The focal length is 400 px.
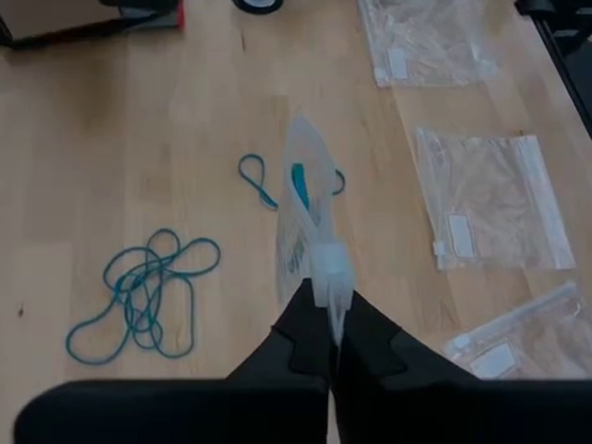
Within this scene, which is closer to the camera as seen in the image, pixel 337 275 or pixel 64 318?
pixel 337 275

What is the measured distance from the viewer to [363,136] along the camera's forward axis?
1.459ft

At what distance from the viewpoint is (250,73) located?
0.46 meters

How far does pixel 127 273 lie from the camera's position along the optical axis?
34.6 centimetres

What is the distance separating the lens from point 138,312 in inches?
13.21

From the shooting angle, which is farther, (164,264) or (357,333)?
(164,264)

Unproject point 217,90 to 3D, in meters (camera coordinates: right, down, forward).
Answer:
(-0.087, -0.145, 0.441)

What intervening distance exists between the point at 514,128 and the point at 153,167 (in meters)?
0.42

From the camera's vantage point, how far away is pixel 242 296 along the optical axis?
35.4 centimetres

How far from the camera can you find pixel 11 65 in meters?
0.41

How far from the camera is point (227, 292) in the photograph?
35.4 cm

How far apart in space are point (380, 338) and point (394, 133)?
411mm

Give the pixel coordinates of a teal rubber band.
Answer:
(299, 191)

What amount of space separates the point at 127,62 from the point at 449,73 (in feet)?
1.26

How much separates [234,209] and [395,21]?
34.5 cm

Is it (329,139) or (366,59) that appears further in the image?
(366,59)

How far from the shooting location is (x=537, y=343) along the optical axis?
0.38 meters

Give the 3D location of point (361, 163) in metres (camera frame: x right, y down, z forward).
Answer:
(0.071, -0.063, 0.430)
